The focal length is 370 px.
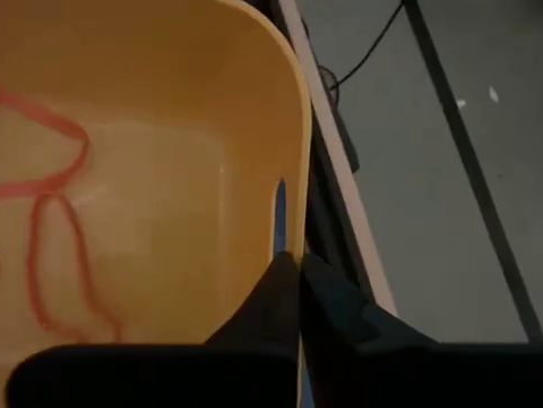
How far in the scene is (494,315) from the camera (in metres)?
1.315

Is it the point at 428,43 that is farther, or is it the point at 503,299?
the point at 428,43

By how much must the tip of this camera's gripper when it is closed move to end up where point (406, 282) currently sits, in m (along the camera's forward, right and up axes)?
(1.135, 0.447, -0.246)

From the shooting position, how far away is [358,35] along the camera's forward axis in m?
1.383

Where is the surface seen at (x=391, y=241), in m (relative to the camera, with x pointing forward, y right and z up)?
(1.259, 0.409, -0.129)

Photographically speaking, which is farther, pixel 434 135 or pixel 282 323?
pixel 434 135

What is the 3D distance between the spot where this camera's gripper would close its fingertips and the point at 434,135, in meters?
1.450

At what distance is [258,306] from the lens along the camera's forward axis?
7.1 centimetres

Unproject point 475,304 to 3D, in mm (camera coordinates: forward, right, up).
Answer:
(1303, 721, -354)

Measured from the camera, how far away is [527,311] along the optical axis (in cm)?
135.8

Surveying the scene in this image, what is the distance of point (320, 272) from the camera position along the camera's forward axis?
9.0 centimetres

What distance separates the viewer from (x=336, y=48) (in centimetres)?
134.4

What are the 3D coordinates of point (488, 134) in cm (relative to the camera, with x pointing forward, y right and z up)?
(144.4, 84.5, 27.1)

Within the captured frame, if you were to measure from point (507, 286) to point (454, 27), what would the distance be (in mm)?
1042

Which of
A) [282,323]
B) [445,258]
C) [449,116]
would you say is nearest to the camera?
[282,323]

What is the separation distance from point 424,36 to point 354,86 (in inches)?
16.61

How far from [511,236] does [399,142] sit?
0.549m

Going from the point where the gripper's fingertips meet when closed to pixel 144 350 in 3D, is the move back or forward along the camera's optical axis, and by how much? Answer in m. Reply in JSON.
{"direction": "back", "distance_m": 0.075}

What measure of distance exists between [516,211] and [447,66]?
62.0 cm

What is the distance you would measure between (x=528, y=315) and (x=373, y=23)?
123.6cm

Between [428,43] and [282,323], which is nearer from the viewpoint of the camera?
[282,323]

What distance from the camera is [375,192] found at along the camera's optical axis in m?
1.279

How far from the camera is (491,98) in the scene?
4.872ft

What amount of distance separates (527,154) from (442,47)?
54.7cm

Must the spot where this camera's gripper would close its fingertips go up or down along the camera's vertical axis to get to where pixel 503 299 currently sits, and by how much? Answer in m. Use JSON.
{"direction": "down", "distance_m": 0.328}

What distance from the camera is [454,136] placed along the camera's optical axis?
4.677ft

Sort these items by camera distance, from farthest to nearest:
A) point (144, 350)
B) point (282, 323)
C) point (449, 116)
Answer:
point (449, 116) → point (282, 323) → point (144, 350)
